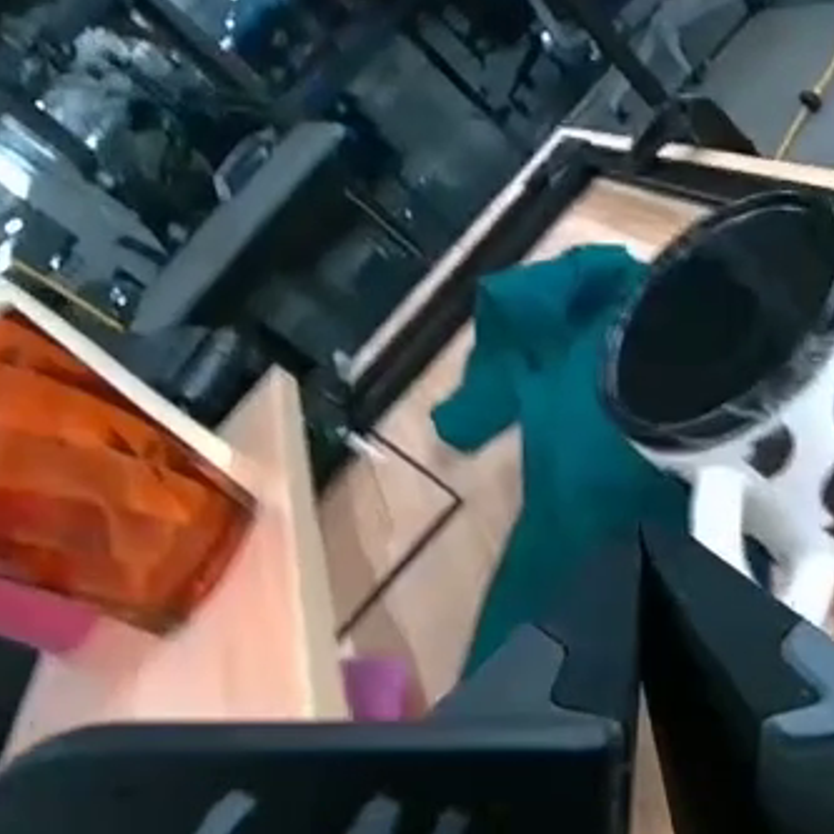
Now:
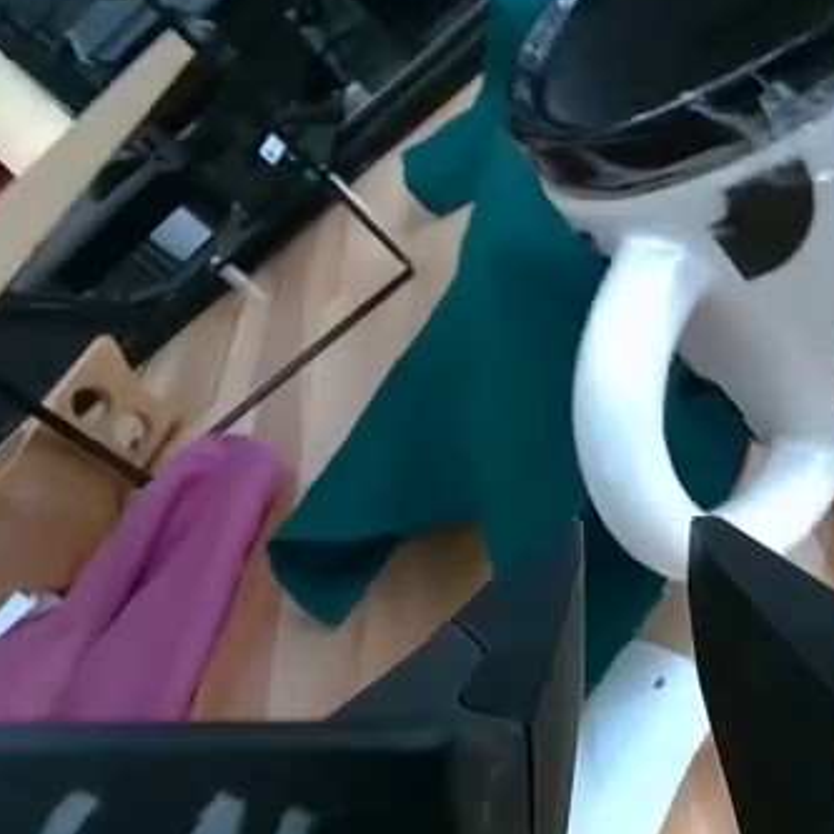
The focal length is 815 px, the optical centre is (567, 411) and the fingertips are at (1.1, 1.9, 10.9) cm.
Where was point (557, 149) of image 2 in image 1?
[658, 435]
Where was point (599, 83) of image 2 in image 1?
[662, 393]
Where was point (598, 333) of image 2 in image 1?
[698, 524]
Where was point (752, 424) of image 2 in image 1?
[774, 554]
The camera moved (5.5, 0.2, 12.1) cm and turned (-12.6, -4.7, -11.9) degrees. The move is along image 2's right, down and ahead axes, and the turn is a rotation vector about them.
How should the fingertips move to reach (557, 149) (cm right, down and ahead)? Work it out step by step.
In image 1: (658, 435)
Lens distortion: small
With the camera's turn undone = (658, 435) rotated by (12.6, 4.7, 11.9) degrees = (740, 280)
Parallax in x = 740 − 557 = 183 px
Pixels from centre = 740 − 567 = 173 px
Depth = (focal length × move right − pixels from centre × move ahead) ÷ parallax = (815 × 5.5 − 173 × 12.1) ÷ 183 = (4482.5 − 2093.3) ÷ 183 = 2389.2 ÷ 183 = 13.1 cm
Right of the camera = (x − centre x) × depth ÷ focal length = (557 − 567) × 13.1 ÷ 815 = -0.2 cm
Down from the camera = (y − centre y) × depth ÷ focal length = (149 − 411) × 13.1 ÷ 815 = -4.2 cm
Offset = (right, down, depth) − fingertips = (-0.2, -4.2, 13.1) − (1.1, 1.9, 10.9) = (-1.3, -6.1, 2.2) cm
Between the fingers? no
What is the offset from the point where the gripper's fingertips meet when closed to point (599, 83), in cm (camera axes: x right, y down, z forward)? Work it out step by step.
In image 1: (662, 393)
Lens distortion: small
With the camera's turn undone = (662, 393) rotated by (12.6, 4.7, 11.9) degrees = (755, 238)
Parallax in x = 755 − 599 = 156 px
Pixels from centre = 755 − 567 = 188 px
Depth = (focal length × move right − pixels from centre × move ahead) ÷ parallax = (815 × 5.5 − 188 × 12.1) ÷ 156 = (4482.5 − 2274.8) ÷ 156 = 2207.7 ÷ 156 = 14.2 cm
Right of the camera = (x − centre x) × depth ÷ focal length = (599 − 567) × 14.2 ÷ 815 = 0.6 cm
Down from the camera = (y − centre y) × depth ÷ focal length = (83 − 411) × 14.2 ÷ 815 = -5.7 cm
Offset = (right, down, depth) − fingertips = (0.6, -5.7, 14.2) − (1.1, 1.9, 10.9) = (-0.5, -7.6, 3.3) cm
Between the fingers? no
